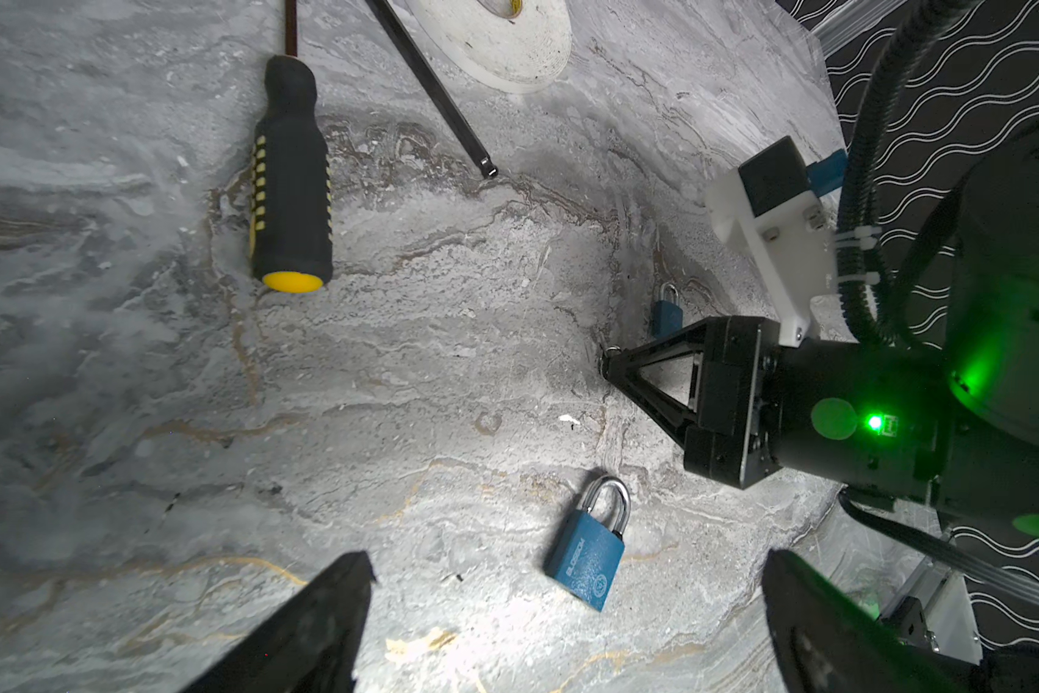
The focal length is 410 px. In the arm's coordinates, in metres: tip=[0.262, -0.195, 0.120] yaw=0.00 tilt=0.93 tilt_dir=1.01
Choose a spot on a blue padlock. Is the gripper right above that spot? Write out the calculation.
Blue padlock: pixel (586, 558)
Spot straight below the gripper: (421, 528)
Error right in the picture ≈ 0.081 m
Error up in the picture ≈ -0.019 m
Picture right, in the arm's axes = (cos(yaw), sin(yaw)) = (cos(0.00), sin(0.00)) = (1.000, 0.000)
Picture up, in the arm's axes = (-sin(yaw), cos(yaw)) = (0.000, 1.000)
Move = error right × picture right + error up × picture up = 0.081 × (1.000, 0.000) + (-0.019) × (0.000, 1.000) = (0.081, -0.019) m
Goal = tip + move = (0.262, -0.195) + (0.081, -0.019) = (0.343, -0.214) m
Length of the move = √(0.081² + (-0.019)²) = 0.083 m
Lined up (within 0.02 m)? 0.083 ≥ 0.02, so no
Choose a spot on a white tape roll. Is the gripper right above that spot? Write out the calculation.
White tape roll: pixel (504, 39)
Spot straight below the gripper: (421, 528)
Error right in the picture ≈ 0.021 m
Error up in the picture ≈ 0.259 m
Picture right, in the arm's axes = (cos(yaw), sin(yaw)) = (cos(0.00), sin(0.00)) = (1.000, 0.000)
Picture up, in the arm's axes = (-sin(yaw), cos(yaw)) = (0.000, 1.000)
Move = error right × picture right + error up × picture up = 0.021 × (1.000, 0.000) + 0.259 × (0.000, 1.000) = (0.021, 0.259) m
Goal = tip + move = (0.262, -0.195) + (0.021, 0.259) = (0.283, 0.064) m
Length of the move = √(0.021² + 0.259²) = 0.260 m
Lined up (within 0.02 m)? 0.260 ≥ 0.02, so no
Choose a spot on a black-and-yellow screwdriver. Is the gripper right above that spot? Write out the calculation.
Black-and-yellow screwdriver: pixel (289, 156)
Spot straight below the gripper: (421, 528)
Error right in the picture ≈ -0.070 m
Error up in the picture ≈ 0.129 m
Picture right, in the arm's axes = (cos(yaw), sin(yaw)) = (cos(0.00), sin(0.00)) = (1.000, 0.000)
Picture up, in the arm's axes = (-sin(yaw), cos(yaw)) = (0.000, 1.000)
Move = error right × picture right + error up × picture up = -0.070 × (1.000, 0.000) + 0.129 × (0.000, 1.000) = (-0.070, 0.129) m
Goal = tip + move = (0.262, -0.195) + (-0.070, 0.129) = (0.192, -0.066) m
Length of the move = √((-0.070)² + 0.129²) = 0.147 m
Lined up (within 0.02 m)? 0.147 ≥ 0.02, so no
